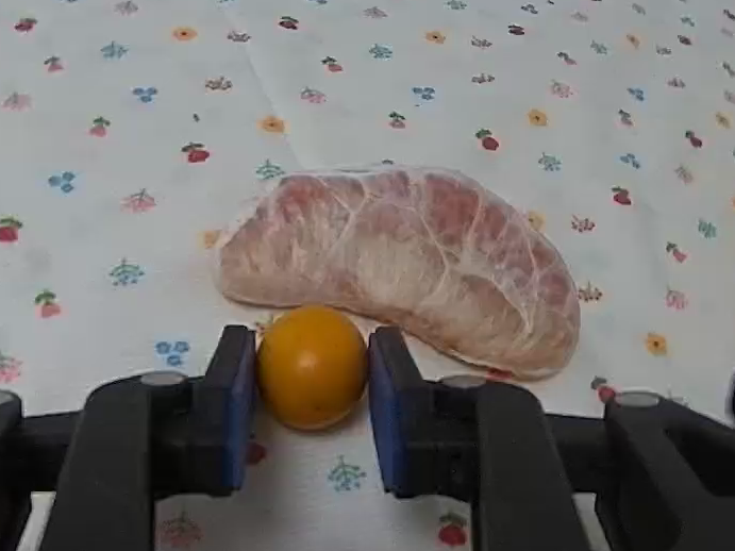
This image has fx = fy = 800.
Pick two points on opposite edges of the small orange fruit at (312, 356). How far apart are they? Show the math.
Physical size ≈ 2.6 cm
Opposite edges: (312, 306), (312, 432)
Size in the image = 432 - 306 = 126 px
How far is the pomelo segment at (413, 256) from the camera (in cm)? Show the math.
Physical size ≈ 8.1 cm
Opposite edges: (252, 211), (579, 303)
Size in the image = √((579 - 252)² + (303 - 211)²) = 340 px
Depth = focal length × physical size / size in the image = 800 × 8.1 / 340 = 19.1 cm
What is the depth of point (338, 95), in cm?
24.6
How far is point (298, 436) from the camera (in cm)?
16.0
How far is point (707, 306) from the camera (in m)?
0.207
